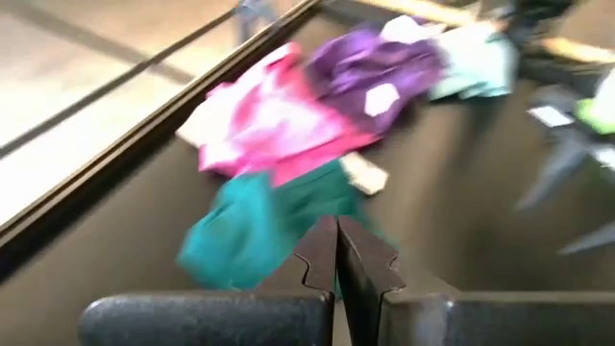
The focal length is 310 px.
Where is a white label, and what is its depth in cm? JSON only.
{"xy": [381, 95], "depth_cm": 38.6}
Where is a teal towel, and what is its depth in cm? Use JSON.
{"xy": [479, 53], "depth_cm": 45.5}
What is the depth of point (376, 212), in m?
0.320
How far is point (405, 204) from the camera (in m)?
0.330
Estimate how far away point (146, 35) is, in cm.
219.8
